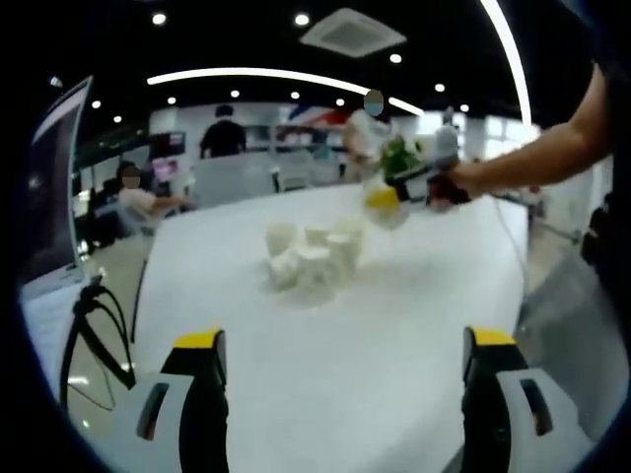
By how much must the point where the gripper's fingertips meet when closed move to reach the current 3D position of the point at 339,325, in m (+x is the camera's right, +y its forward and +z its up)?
(0.009, 0.170, -0.074)

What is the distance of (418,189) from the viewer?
30.3 centimetres

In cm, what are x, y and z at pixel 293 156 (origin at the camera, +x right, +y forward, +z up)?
(-68.5, 318.7, 139.5)

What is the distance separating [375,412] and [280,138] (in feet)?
18.838

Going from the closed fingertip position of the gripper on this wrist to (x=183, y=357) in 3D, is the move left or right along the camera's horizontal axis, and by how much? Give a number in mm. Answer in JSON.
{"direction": "left", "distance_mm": 65}

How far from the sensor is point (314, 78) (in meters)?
3.219

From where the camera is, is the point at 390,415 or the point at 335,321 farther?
the point at 335,321

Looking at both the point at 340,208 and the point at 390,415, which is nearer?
the point at 390,415

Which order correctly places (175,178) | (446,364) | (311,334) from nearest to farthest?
(446,364)
(311,334)
(175,178)

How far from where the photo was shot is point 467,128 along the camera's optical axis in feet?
13.429

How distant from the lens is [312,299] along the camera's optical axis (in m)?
0.339

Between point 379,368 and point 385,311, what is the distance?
0.109 metres

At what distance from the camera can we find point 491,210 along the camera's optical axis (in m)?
1.042

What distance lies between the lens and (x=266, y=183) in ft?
3.815

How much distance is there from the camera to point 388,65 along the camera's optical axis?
3.055 m

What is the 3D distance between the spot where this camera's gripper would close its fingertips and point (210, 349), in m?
0.074

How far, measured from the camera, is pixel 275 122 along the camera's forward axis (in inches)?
184.47

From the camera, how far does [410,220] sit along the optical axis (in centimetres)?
76.6

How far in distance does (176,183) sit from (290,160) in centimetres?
182.1

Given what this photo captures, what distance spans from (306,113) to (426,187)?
19.835ft

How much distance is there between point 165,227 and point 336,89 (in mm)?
6569

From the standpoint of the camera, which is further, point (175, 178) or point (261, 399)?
point (175, 178)

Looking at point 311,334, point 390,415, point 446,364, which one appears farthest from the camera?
point 311,334

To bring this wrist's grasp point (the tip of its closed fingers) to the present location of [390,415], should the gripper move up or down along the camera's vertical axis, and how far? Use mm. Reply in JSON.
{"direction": "down", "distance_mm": 135}

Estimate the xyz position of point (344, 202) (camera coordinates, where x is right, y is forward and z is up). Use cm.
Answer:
(4.5, 99.9, 18.8)

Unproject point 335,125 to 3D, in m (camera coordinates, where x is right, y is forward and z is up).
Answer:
(0.012, 5.749, 3.554)

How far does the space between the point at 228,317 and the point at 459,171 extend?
451 millimetres
